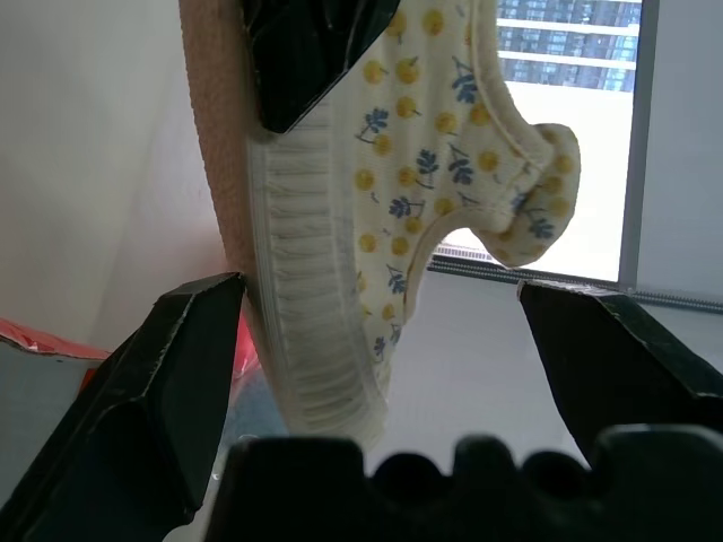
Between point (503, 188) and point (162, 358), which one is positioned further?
point (503, 188)

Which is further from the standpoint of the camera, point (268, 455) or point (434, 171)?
point (434, 171)

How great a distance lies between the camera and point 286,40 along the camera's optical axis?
0.235 feet

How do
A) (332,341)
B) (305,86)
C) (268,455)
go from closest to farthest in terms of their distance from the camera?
(268,455)
(305,86)
(332,341)

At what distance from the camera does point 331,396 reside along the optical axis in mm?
115

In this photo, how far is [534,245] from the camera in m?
0.134

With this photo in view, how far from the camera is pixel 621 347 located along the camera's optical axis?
69 millimetres

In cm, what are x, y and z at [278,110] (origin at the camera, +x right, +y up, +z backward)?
(-1.3, 2.8, -7.6)

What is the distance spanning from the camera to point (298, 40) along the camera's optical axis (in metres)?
0.072

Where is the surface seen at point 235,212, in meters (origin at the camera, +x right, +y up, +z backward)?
(-0.025, 0.012, -0.093)

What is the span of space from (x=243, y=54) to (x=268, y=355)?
0.065 m

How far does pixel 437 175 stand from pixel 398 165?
0.043ft

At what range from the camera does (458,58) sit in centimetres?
10.8

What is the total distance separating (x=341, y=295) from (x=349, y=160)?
0.030 m

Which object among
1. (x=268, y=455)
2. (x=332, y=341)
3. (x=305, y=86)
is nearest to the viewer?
(x=268, y=455)

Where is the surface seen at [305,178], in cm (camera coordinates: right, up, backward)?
(-1.0, 1.8, -8.8)

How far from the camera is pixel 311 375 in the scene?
11.0 centimetres

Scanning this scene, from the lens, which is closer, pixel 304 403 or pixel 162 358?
pixel 162 358

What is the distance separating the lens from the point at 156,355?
0.209 feet

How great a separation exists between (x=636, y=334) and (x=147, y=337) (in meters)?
0.074

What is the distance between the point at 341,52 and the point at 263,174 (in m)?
0.026

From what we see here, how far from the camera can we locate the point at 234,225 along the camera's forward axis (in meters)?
0.095

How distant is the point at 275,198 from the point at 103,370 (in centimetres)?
4.3
